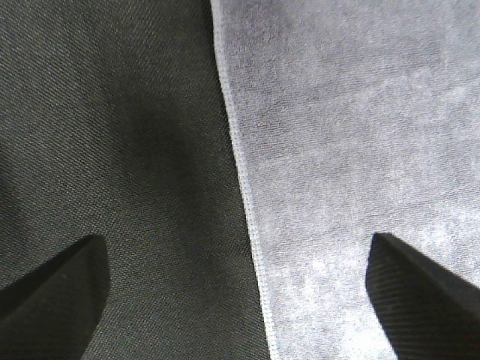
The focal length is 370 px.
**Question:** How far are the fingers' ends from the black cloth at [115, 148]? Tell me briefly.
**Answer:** 131 mm from the fingertips.

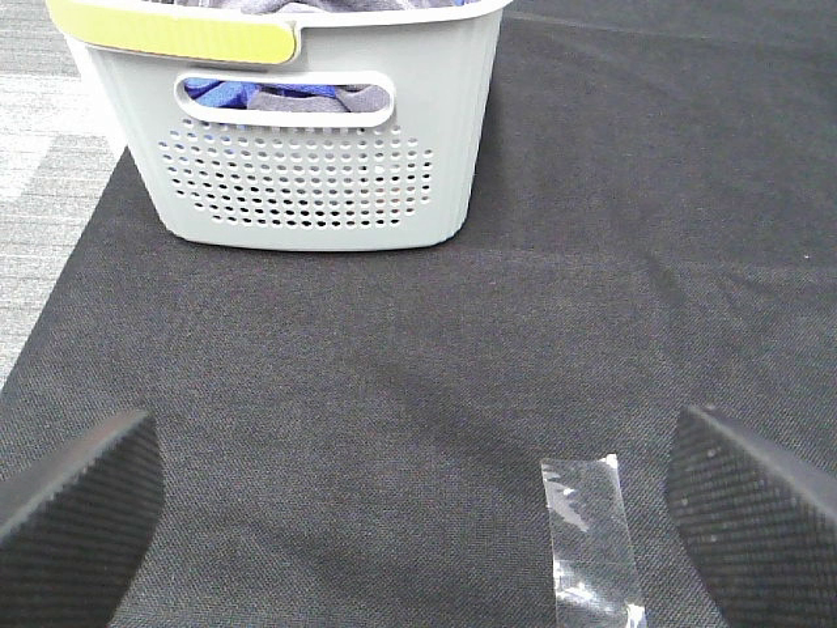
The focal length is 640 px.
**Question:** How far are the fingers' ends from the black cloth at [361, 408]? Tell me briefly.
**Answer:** 279 mm from the fingertips.

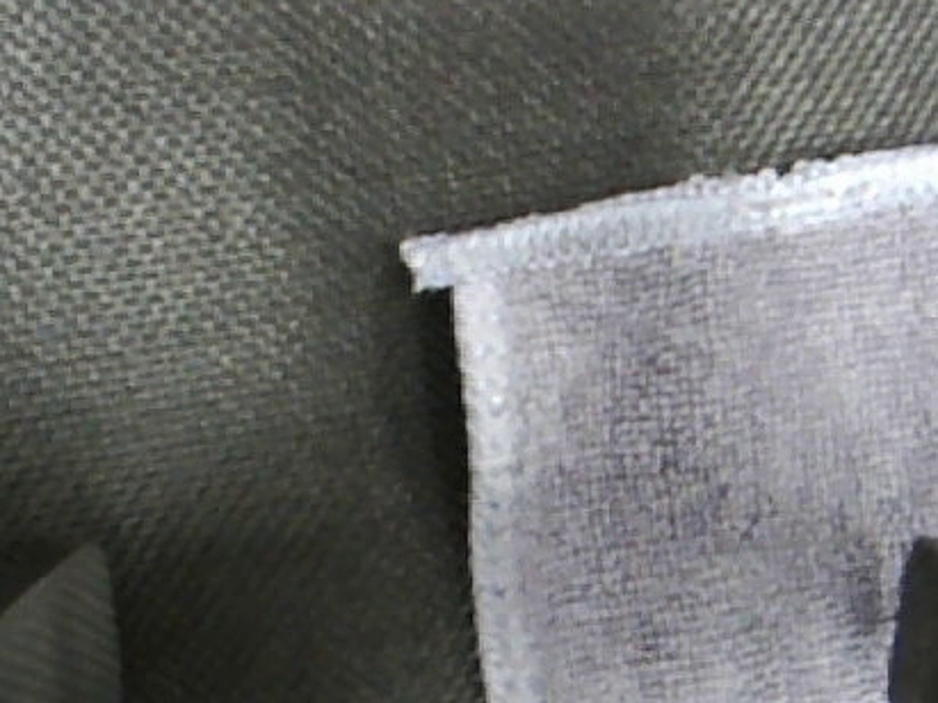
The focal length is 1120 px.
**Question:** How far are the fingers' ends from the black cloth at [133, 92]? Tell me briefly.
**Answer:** 70 mm from the fingertips.

